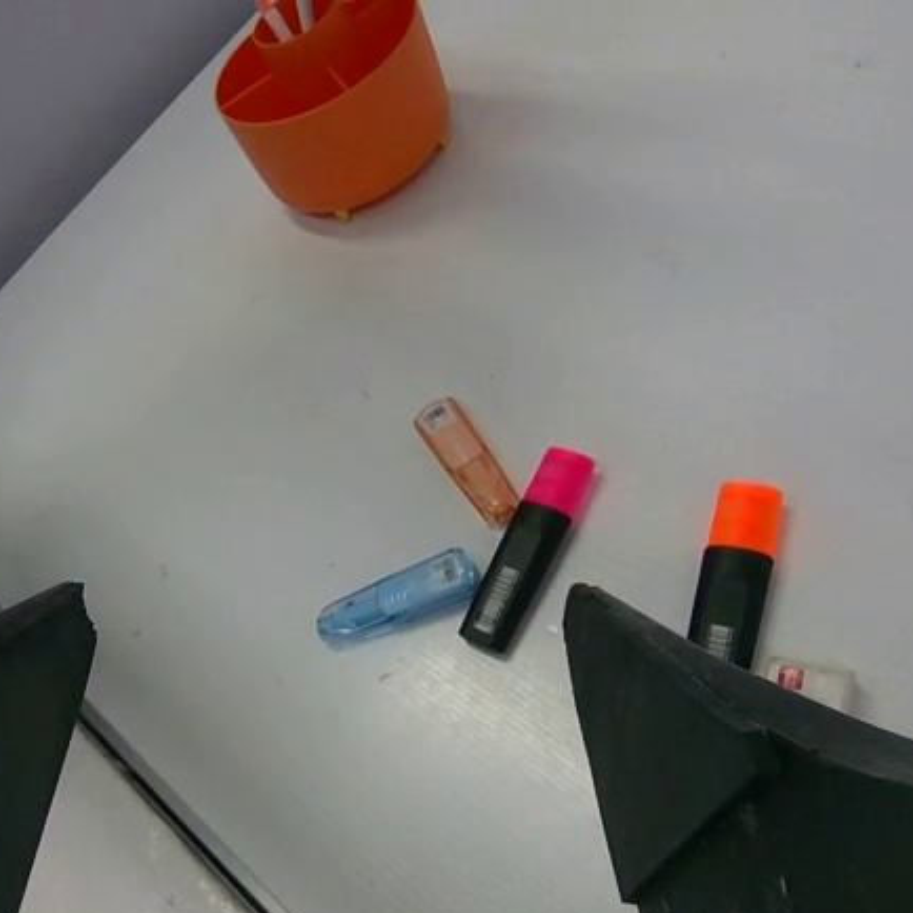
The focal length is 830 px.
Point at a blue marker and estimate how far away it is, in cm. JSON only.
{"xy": [438, 583], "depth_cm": 39.7}
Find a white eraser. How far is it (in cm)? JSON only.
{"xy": [836, 688], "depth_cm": 30.2}
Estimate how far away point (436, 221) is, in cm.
54.9
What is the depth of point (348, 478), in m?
0.47
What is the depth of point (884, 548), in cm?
33.5
